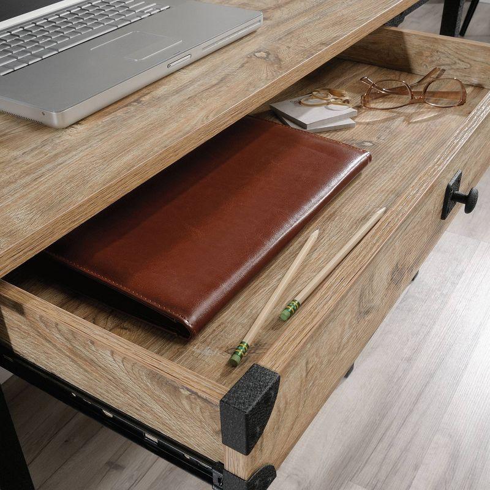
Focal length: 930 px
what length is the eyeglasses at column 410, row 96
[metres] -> Probably 0.147m.
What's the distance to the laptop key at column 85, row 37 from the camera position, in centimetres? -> About 102.1cm from the camera.
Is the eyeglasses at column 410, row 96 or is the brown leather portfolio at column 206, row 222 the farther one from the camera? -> the eyeglasses
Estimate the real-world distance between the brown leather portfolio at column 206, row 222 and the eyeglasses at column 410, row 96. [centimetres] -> Roughly 46.8cm.
